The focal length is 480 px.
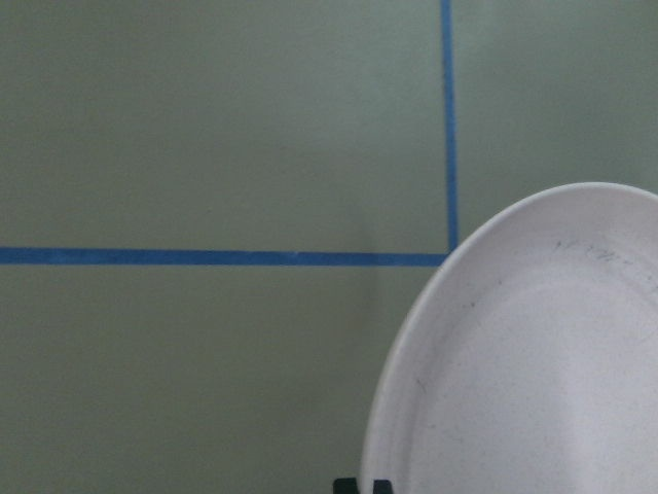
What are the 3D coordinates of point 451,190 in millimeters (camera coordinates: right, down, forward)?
(100, -48, 390)

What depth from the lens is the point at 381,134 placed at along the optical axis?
1.223 feet

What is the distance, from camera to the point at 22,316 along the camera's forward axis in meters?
0.278

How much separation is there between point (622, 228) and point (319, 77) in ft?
0.768

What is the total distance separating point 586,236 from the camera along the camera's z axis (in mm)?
212

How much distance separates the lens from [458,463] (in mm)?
184

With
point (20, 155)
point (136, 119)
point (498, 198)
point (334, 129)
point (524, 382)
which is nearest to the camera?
point (524, 382)

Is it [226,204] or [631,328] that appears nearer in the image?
[631,328]

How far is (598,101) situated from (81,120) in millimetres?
449

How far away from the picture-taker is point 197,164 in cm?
32.2

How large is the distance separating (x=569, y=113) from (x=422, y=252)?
21.0 centimetres

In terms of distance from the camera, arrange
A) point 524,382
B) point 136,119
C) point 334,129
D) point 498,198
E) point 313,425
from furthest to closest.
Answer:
1. point 498,198
2. point 334,129
3. point 313,425
4. point 136,119
5. point 524,382

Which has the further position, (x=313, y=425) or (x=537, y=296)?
(x=313, y=425)

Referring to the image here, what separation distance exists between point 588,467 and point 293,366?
186 millimetres

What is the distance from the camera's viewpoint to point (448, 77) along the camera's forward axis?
0.400m

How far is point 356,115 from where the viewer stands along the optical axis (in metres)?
0.366

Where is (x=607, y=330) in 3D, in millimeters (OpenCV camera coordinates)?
(127, 37, 218)

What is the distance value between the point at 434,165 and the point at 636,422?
0.233 metres

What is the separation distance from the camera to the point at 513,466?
19.3cm

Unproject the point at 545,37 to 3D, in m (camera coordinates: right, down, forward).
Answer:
(0.201, -0.197, 0.443)

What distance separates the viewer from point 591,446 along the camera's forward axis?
20.7cm

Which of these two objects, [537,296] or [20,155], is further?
[20,155]

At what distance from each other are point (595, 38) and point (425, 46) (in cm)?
19.9
